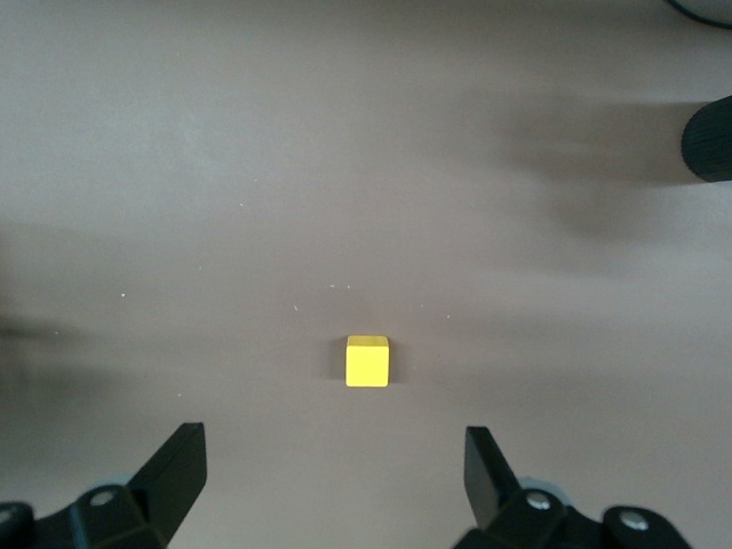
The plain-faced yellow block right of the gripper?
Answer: yes
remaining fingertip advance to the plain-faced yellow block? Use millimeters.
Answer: 348 millimetres
